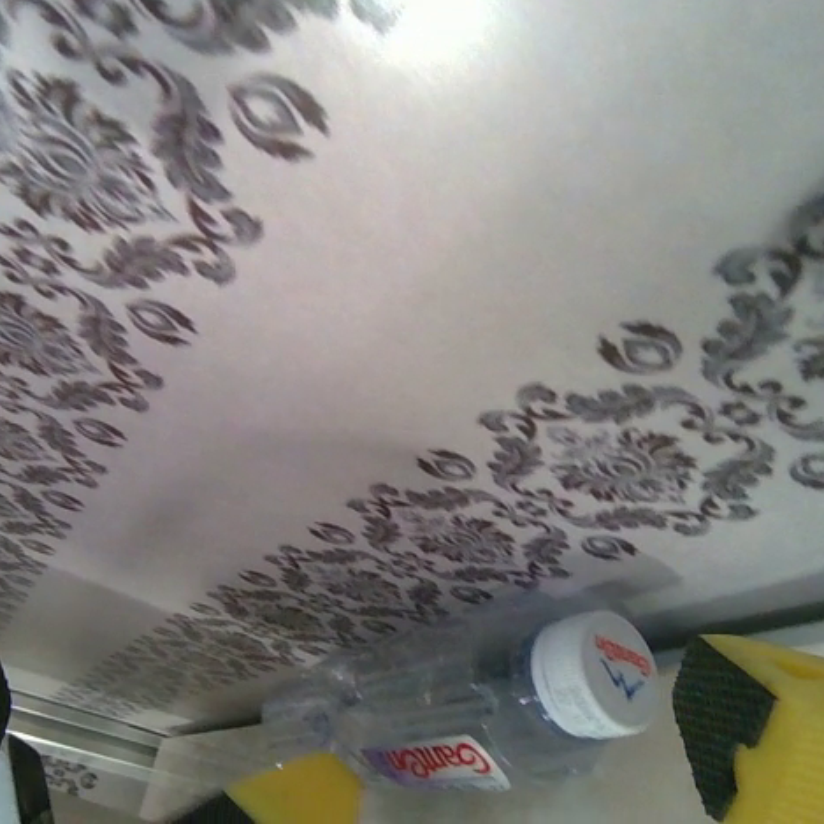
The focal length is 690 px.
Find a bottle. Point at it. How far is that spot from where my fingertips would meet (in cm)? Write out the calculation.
Where the fingertips would meet: pixel (344, 670), depth ≈ 9.3 cm
Bottle: pixel (512, 693), depth ≈ 19.5 cm
Forward = object depth - fingertip depth = 19.5 - 9.3 = 10.2 cm
Right of the fingertips ≈ 4.8 cm
Down from the fingertips ≈ 4.5 cm
Distance = sqrt(forward^2 + right^2 + down^2) = sqrt(10.2^2 + 4.8^2 + 4.5^2) = 12.1 cm
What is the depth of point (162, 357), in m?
0.161
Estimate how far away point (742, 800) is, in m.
0.080
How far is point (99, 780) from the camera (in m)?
0.629
